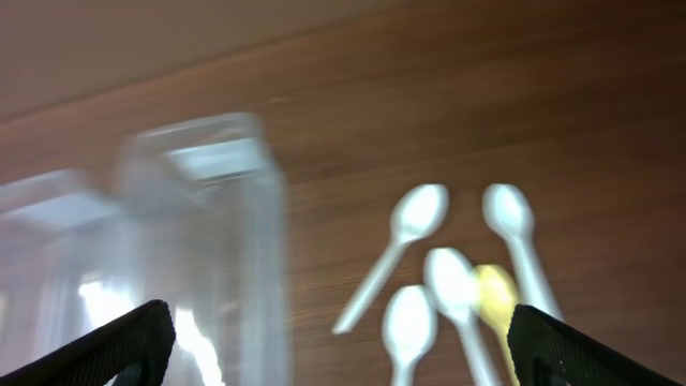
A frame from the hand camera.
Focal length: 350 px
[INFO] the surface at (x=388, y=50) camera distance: 44.8 cm
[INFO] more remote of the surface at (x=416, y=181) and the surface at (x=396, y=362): the surface at (x=416, y=181)
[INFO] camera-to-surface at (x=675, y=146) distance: 33.2 cm
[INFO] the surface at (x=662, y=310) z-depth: 28.2 cm
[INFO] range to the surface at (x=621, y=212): 31.7 cm
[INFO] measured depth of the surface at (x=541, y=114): 37.2 cm
